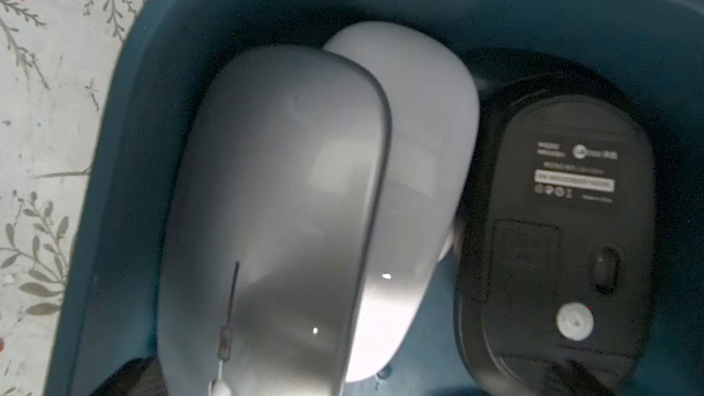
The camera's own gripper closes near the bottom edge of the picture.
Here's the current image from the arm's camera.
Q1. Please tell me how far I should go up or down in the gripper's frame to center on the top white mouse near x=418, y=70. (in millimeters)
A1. 45 mm up.

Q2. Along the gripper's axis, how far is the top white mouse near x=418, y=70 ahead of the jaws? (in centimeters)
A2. Around 6.3 cm.

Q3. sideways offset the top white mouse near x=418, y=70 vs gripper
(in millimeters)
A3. 16 mm to the right.

